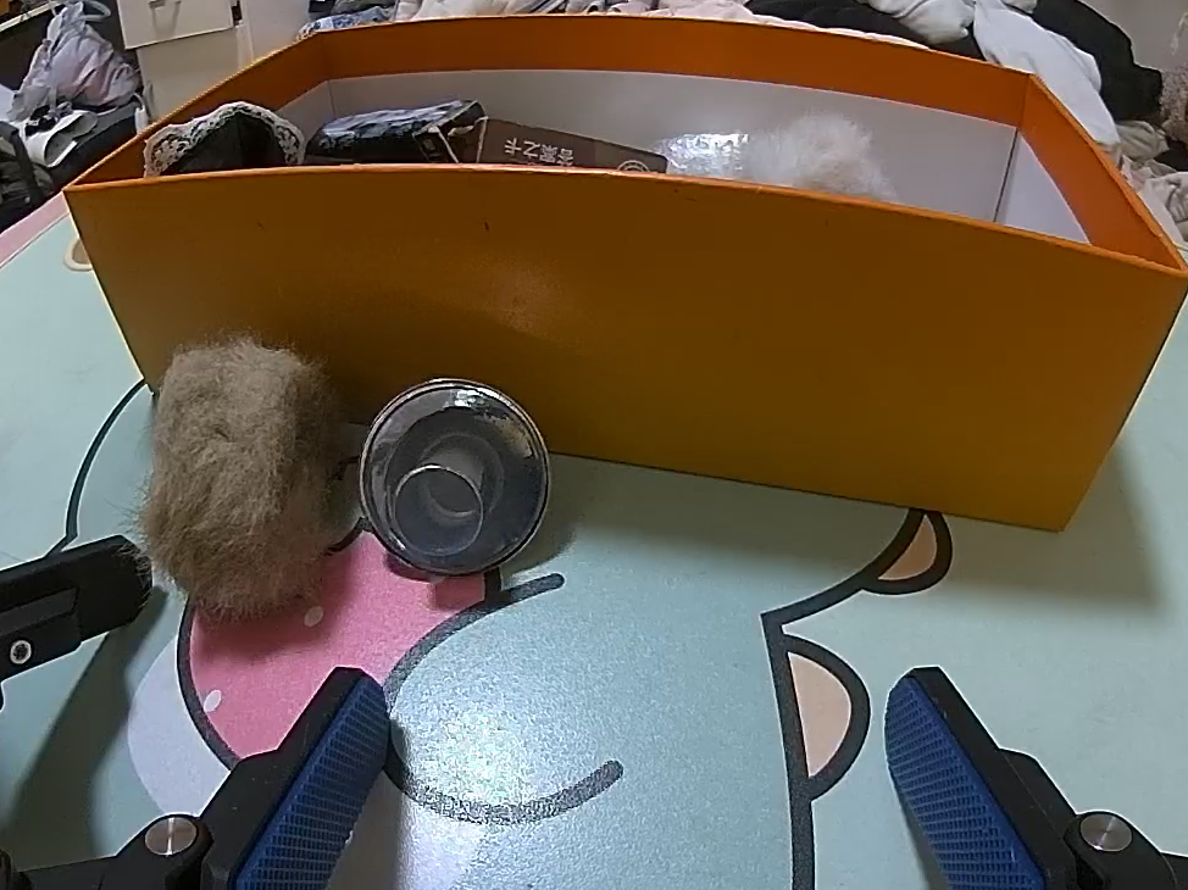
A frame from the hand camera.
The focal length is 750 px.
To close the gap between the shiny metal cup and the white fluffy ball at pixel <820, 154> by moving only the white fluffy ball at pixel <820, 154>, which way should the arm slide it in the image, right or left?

left

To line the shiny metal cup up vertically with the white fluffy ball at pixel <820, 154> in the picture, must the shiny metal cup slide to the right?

yes

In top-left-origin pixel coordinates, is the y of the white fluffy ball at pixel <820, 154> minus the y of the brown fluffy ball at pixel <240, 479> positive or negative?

negative

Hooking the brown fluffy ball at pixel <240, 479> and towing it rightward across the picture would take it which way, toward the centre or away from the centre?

toward the centre

